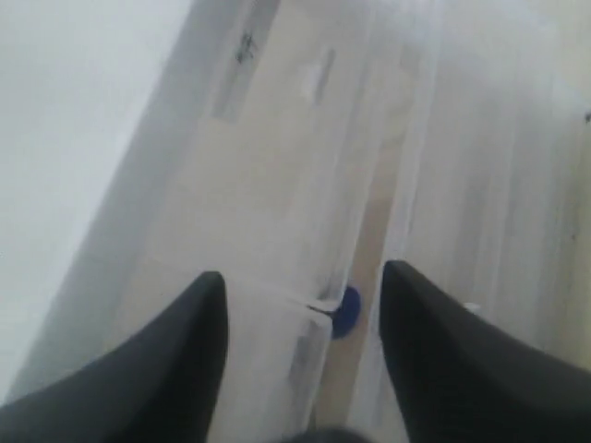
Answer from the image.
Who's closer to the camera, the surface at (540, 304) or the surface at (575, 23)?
The surface at (540, 304) sits closer.

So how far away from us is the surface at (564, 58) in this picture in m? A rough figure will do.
About 0.31 meters.

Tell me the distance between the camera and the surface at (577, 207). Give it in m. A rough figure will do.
That's 0.26 meters.

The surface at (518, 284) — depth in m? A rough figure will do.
About 0.27 meters from the camera.

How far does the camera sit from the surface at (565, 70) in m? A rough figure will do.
Estimated at 0.30 meters.

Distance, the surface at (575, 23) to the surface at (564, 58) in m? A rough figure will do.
Looks like 0.03 meters.

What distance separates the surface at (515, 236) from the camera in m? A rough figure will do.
The surface at (515, 236) sits about 0.28 meters away.

